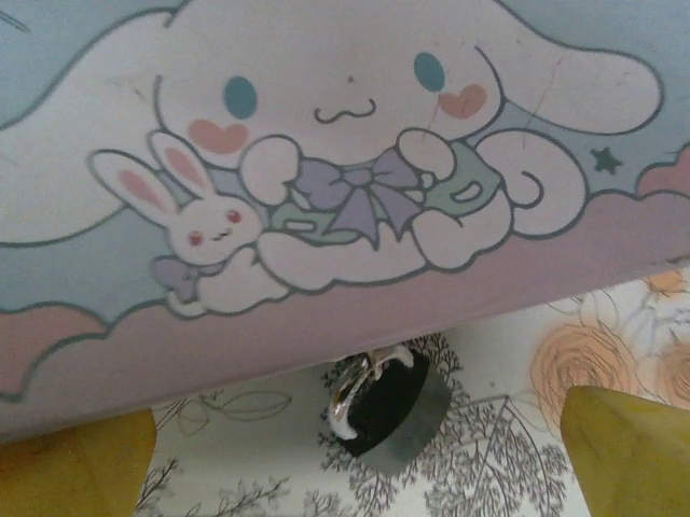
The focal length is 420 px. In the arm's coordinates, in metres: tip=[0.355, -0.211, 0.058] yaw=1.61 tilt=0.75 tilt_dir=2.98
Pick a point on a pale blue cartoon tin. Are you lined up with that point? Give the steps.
Pale blue cartoon tin: at (345, 162)
Spot straight below the gripper: (354, 411)
Error right in the picture ~ -0.007 m
Error up in the picture ~ 0.043 m
Picture right, in the arm's axes = (cos(yaw), sin(yaw)) = (cos(1.61), sin(1.61)) = (-0.039, 0.999)
Picture up, in the arm's axes = (-sin(yaw), cos(yaw)) = (-0.999, -0.039)
Move = error right * picture right + error up * picture up = -0.007 * (-0.039, 0.999) + 0.043 * (-0.999, -0.039) = (-0.043, -0.009) m
New position = tip + move = (0.355, -0.211) + (-0.043, -0.009) = (0.312, -0.220) m
Length of the move = sqrt((-0.043)**2 + (-0.009)**2) = 0.044 m
Lined up (within 0.02 m)? 0.044 >= 0.02, so no
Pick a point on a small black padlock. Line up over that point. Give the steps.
Small black padlock: at (387, 414)
Spot straight below the gripper: (354, 411)
Error right in the picture ~ 0.010 m
Error up in the picture ~ -0.001 m
Picture right, in the arm's axes = (cos(yaw), sin(yaw)) = (cos(1.61), sin(1.61)) = (-0.039, 0.999)
Picture up, in the arm's axes = (-sin(yaw), cos(yaw)) = (-0.999, -0.039)
Move = error right * picture right + error up * picture up = 0.010 * (-0.039, 0.999) + (-0.001) * (-0.999, -0.039) = (0.001, 0.010) m
New position = tip + move = (0.355, -0.211) + (0.001, 0.010) = (0.356, -0.201) m
Length of the move = sqrt(0.001**2 + 0.010**2) = 0.010 m
Already lined up (within 0.02 m)? 0.010 < 0.02, so yes
